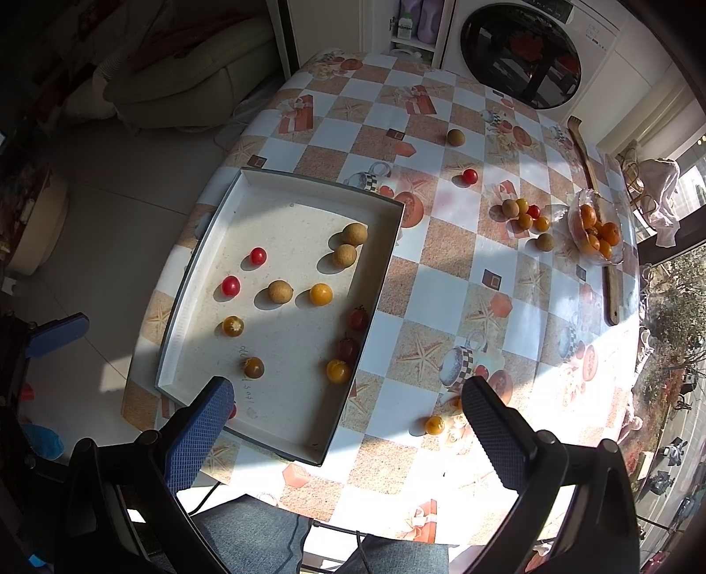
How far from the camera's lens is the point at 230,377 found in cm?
27.7

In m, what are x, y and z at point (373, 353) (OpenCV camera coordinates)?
(0.030, 0.055, 0.284)

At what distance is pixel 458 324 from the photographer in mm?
286

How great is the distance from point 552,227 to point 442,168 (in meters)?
0.19

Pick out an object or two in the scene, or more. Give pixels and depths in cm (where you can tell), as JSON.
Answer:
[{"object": "red tomato", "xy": [470, 175], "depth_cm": 30.7}, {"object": "lone longan", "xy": [456, 137], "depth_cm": 31.8}, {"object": "wooden stick", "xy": [594, 186]}, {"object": "washing machine", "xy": [525, 49]}, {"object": "white tray", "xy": [283, 435], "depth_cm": 26.6}]

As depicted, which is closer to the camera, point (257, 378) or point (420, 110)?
point (257, 378)

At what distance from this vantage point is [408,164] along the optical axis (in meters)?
0.33

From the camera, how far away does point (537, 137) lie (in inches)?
13.44

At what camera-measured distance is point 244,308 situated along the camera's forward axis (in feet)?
0.96

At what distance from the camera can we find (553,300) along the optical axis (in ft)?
0.94

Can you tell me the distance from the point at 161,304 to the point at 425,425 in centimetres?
35.2

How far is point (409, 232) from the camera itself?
1.014 ft

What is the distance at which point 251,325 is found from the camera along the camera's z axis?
11.33 inches

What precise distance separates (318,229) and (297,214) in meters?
0.04

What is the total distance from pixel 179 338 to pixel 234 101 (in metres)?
1.05

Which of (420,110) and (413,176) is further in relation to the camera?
(420,110)

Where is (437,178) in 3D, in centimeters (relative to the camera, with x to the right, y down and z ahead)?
(12.2, -16.5, 32.4)

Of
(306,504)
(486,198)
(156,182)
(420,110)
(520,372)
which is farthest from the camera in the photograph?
(156,182)
